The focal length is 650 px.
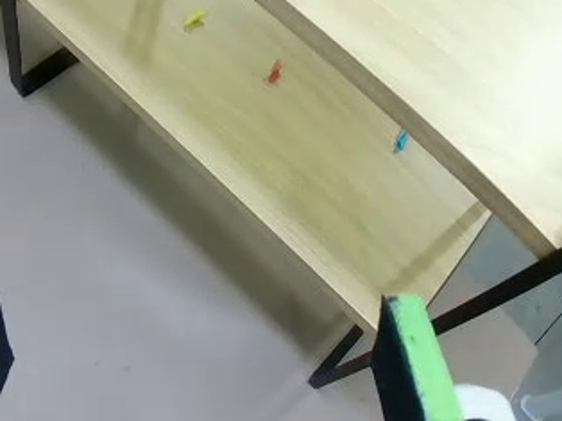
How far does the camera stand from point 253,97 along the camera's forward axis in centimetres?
47.5

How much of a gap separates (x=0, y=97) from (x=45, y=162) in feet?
0.285

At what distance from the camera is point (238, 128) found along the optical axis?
1.514 ft

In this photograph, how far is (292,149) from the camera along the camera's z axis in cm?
46.7

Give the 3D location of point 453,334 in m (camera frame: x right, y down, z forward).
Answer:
(0.174, 0.124, 0.628)

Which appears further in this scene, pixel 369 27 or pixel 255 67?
pixel 255 67

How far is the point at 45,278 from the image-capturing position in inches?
21.17

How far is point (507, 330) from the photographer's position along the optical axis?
25.45 inches

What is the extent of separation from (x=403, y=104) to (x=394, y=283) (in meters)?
0.189

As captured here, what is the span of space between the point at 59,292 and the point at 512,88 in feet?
1.332

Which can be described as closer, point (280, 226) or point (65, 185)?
point (280, 226)

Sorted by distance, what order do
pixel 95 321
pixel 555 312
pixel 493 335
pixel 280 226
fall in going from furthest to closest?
pixel 555 312, pixel 493 335, pixel 95 321, pixel 280 226

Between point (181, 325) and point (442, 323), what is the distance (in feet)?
0.877

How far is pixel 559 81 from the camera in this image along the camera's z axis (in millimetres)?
318

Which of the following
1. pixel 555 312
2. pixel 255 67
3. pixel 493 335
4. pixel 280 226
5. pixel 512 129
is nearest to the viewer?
pixel 512 129

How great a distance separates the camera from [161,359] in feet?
1.777

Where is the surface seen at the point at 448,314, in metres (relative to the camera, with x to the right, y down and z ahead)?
(0.095, 0.059, 0.356)

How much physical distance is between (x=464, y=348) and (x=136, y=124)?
395 mm

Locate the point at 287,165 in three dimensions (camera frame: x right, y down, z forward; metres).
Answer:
(0.005, -0.032, 0.461)

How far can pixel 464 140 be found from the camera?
284 millimetres

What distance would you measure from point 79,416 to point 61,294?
10.8 cm

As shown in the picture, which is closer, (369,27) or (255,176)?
(369,27)

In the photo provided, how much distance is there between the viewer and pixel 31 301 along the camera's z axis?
526 mm
